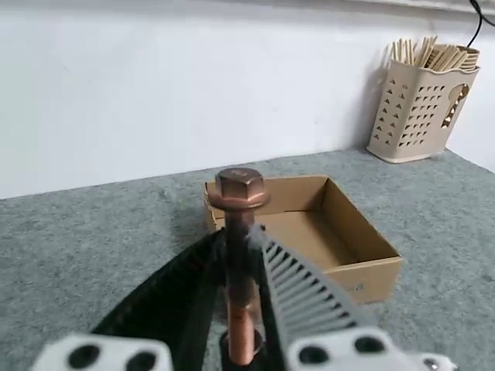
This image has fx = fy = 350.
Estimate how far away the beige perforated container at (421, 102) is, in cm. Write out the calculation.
Physical size ~ 15.5 cm
Edge pixels: (408, 160), (432, 71)
Size in pixels = sqrt((432 - 408)**2 + (160 - 71)**2) = 92 px
Depth = focal length * physical size / size in pixels = 350 * 15.5 / 92 = 59.0 cm
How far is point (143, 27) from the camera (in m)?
0.389
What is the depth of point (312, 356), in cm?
7.3
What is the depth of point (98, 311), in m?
0.292
